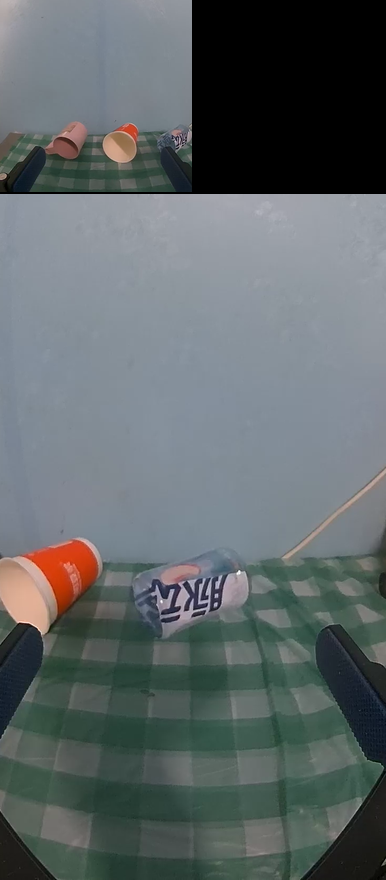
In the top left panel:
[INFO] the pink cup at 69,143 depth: 35 centimeters.
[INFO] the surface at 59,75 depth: 40 centimeters.
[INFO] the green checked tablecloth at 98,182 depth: 26 centimeters.
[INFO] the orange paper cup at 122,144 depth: 34 centimeters.
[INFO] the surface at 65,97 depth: 42 centimeters.
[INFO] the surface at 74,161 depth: 33 centimeters.
